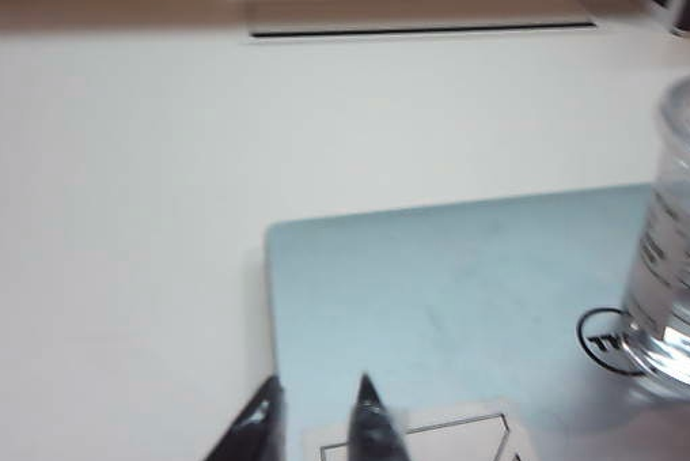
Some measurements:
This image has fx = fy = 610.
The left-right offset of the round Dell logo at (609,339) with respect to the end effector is 4.6 inches to the right.
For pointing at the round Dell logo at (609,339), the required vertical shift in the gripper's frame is down.
